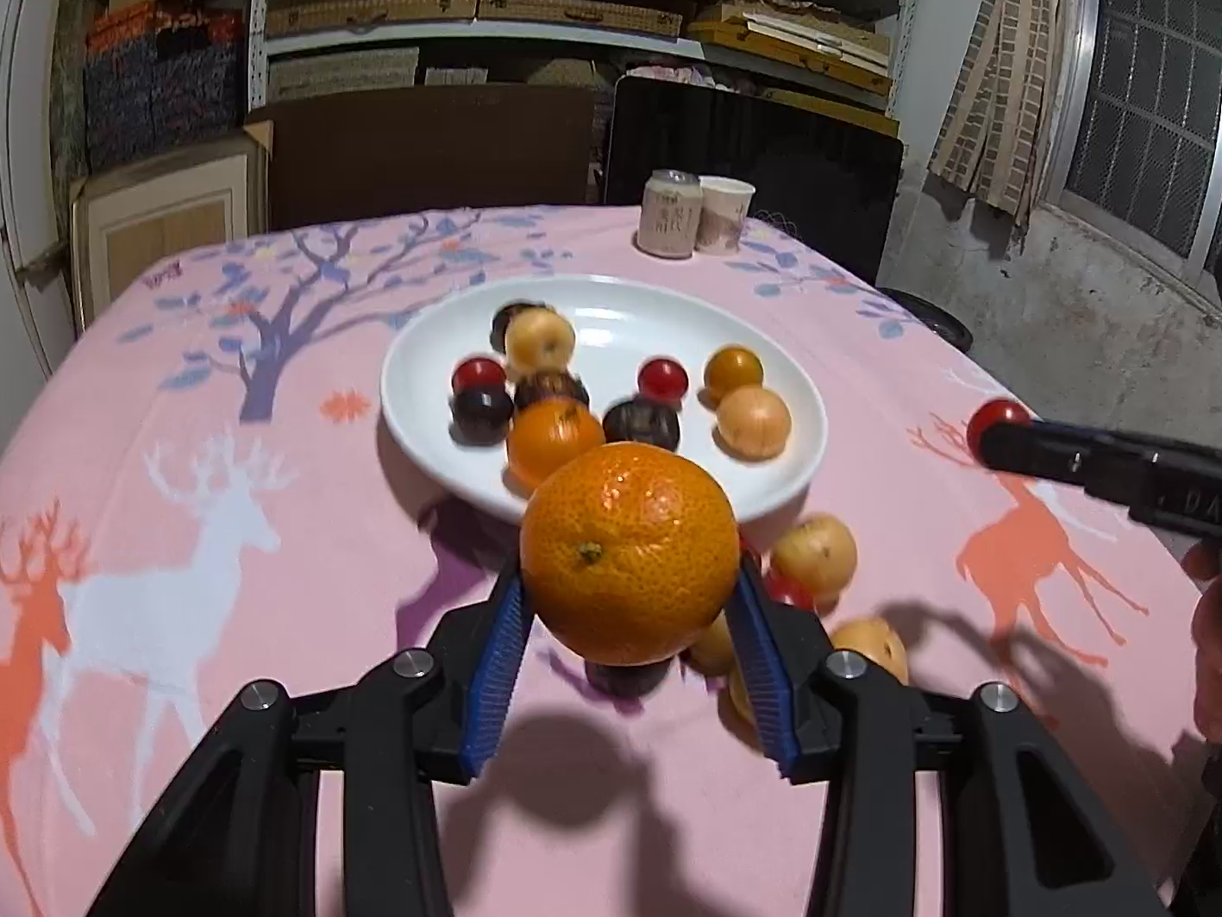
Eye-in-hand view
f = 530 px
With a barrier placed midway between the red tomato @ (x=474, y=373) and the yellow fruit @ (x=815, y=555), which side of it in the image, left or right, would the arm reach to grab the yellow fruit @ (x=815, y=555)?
Right.
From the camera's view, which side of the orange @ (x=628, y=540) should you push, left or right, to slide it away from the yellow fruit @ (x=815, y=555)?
Right.
